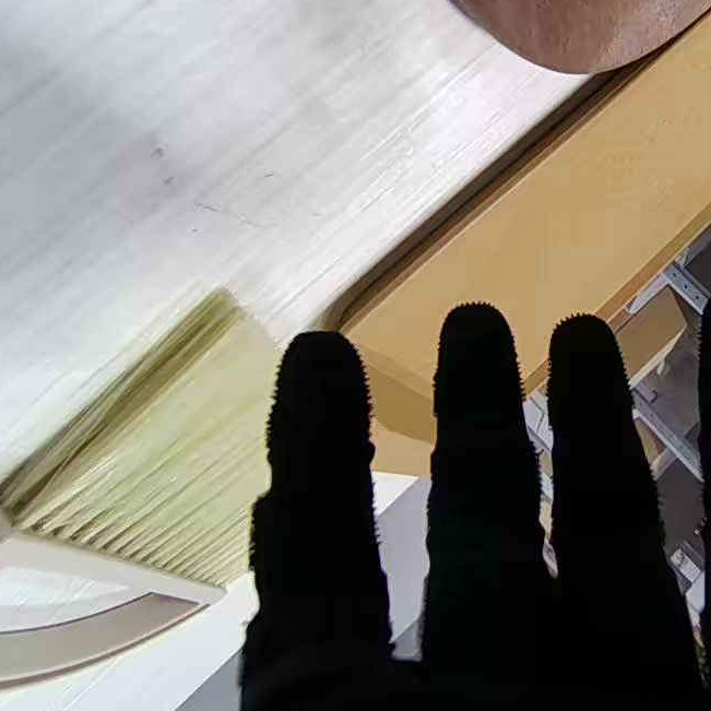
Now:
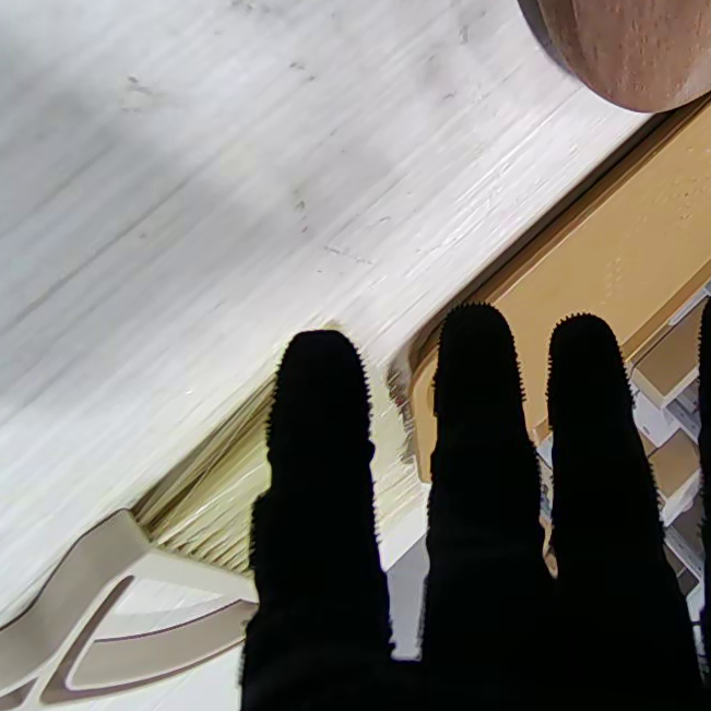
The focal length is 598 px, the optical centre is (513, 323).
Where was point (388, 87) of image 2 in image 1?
[252, 22]
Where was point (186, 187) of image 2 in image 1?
[1, 120]
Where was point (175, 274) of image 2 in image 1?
[5, 224]
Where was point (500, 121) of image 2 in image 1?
[401, 74]
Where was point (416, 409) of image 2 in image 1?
hidden
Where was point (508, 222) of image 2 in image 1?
[425, 190]
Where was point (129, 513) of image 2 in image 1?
out of view
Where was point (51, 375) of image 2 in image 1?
out of view
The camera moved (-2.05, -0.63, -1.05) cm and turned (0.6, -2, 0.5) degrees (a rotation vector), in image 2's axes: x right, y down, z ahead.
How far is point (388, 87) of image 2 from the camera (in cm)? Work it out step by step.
Match in image 1: (252, 22)
Lens distortion: small
Corrected for the turn = (252, 22) rotated by (-0.6, 2, -0.5) degrees = (275, 36)
Disparity in x = 275 - 388 = -113 px
Pixels from centre = 275 - 513 = -238 px
Depth = (focal length · move right - pixels from centre · move ahead) / disparity = (598 · (-2.05) - (-238) · (-1.05)) / (-113) = (-1225.9 - 249.9) / (-113) = -1475.8 / (-113) = 13.1 cm
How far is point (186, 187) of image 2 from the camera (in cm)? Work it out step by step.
Match in image 1: (1, 120)
Lens distortion: too large to triangulate
Depth by eye ≈ 11.1 cm
